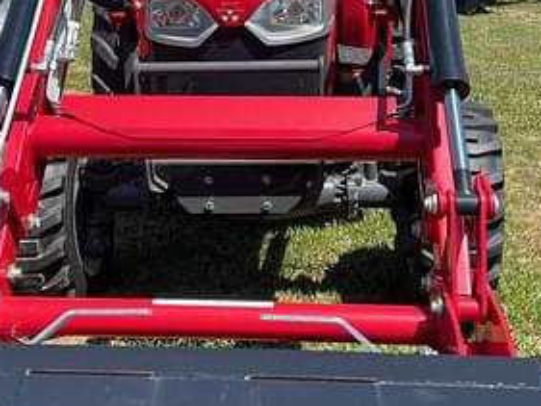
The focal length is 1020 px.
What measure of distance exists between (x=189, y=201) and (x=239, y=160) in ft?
0.86

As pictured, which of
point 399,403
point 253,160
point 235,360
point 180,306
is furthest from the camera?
point 253,160

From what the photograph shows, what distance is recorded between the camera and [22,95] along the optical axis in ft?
9.92

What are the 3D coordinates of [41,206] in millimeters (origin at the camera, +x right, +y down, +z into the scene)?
(-729, 12, 3235)

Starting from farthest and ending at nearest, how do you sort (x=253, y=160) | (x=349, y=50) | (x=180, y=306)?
(x=349, y=50)
(x=253, y=160)
(x=180, y=306)

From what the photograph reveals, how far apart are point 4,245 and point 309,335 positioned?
3.00 feet

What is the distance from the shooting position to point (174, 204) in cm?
344

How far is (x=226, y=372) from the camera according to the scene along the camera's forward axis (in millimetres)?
1924

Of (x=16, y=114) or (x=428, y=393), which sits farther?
(x=16, y=114)

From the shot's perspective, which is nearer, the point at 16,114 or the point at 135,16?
the point at 16,114

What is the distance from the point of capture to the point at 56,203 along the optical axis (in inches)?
129

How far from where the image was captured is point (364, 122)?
298 centimetres

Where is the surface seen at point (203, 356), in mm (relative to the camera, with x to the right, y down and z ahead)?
(-131, 296, 1998)

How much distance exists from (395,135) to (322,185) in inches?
18.3

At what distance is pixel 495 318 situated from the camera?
8.10ft

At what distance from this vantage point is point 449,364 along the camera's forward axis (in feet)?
6.57

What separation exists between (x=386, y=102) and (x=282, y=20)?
1.67 feet

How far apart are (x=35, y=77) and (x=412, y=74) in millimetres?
1146

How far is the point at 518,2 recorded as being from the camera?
12420 mm

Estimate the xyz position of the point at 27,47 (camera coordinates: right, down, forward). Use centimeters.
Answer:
(-72, -46, 298)

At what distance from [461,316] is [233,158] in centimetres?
87

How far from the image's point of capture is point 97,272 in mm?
3876
